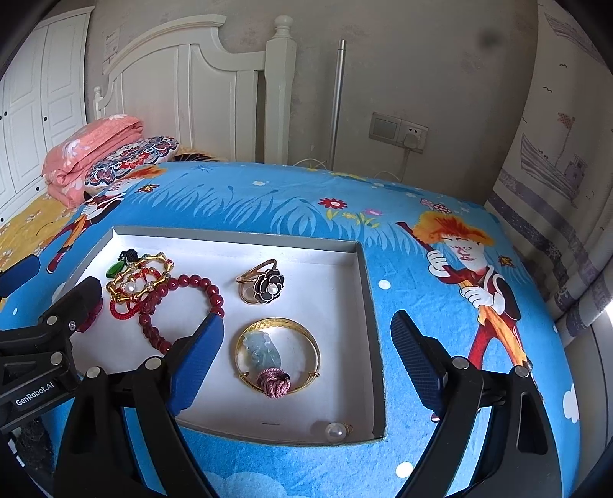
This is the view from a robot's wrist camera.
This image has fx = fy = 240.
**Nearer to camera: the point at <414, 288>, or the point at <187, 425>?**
The point at <187, 425> sits closer.

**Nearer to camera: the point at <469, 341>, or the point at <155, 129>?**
The point at <469, 341> sits closer.

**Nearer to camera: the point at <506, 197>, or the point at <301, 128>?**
The point at <506, 197> sits closer.

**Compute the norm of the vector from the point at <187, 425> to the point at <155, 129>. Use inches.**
Around 48.8 inches.

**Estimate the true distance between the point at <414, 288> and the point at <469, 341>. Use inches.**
It comes to 3.2 inches.

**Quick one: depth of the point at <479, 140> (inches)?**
About 20.3 inches from the camera.

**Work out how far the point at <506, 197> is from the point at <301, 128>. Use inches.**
Estimated: 25.3 inches.

